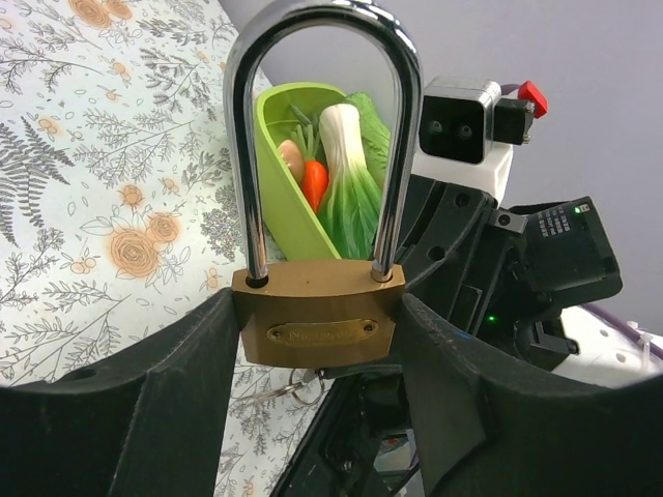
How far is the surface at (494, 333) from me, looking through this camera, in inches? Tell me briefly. Roughly 11.6 inches.
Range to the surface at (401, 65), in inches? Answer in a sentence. It's 3.4 inches away.
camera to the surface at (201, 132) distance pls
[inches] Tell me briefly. 18.2 inches.
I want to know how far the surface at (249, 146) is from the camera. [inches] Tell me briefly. Estimated at 3.9 inches.
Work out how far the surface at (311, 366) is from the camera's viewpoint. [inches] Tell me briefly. Somewhere near 5.8 inches.
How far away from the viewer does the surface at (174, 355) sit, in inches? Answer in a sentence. The surface at (174, 355) sits about 3.4 inches away.
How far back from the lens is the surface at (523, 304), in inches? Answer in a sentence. The surface at (523, 304) sits about 11.1 inches away.
